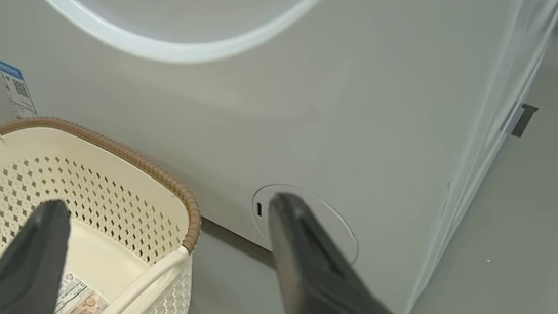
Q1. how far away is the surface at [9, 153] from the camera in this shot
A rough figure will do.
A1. Roughly 0.51m.

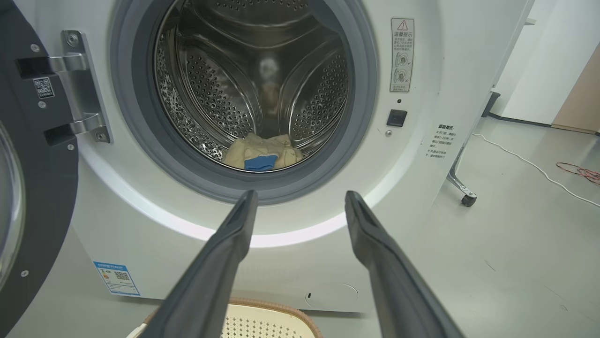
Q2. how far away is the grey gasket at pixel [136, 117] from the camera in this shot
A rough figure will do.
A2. Roughly 0.29m.

